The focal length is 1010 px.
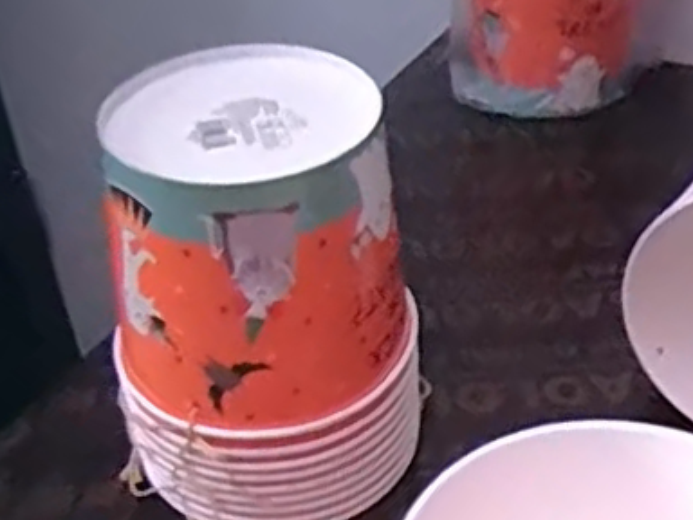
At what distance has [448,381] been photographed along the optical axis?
634 millimetres

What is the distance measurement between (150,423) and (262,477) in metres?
0.07

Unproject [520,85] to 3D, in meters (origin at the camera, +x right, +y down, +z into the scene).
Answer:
(0.153, -0.151, 0.906)

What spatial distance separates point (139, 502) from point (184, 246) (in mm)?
194

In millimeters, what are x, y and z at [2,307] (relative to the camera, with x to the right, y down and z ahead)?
(-507, 71, 1491)

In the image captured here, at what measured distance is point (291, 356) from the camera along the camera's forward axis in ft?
1.56

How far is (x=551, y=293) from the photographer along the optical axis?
0.69 metres

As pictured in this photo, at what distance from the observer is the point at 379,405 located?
1.732 ft

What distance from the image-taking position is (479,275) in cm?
70.5

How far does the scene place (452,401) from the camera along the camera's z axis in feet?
2.05

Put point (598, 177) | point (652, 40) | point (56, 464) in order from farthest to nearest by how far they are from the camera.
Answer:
point (652, 40), point (598, 177), point (56, 464)

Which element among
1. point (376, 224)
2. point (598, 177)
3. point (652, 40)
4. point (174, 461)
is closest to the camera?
point (376, 224)

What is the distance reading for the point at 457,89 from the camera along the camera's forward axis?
930 millimetres

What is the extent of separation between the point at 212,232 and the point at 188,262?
0.77 inches

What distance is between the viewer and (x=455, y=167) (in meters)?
0.84

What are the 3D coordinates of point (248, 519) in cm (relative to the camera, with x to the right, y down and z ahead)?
(-5.3, 13.8, 52.9)

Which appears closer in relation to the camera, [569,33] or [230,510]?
[230,510]

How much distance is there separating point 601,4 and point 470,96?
14.7cm

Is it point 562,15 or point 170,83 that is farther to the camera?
point 562,15

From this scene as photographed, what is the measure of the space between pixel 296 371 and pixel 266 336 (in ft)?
0.09

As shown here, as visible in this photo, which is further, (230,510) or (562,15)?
(562,15)

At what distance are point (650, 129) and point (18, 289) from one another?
98.4cm

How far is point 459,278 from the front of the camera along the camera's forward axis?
69.9cm
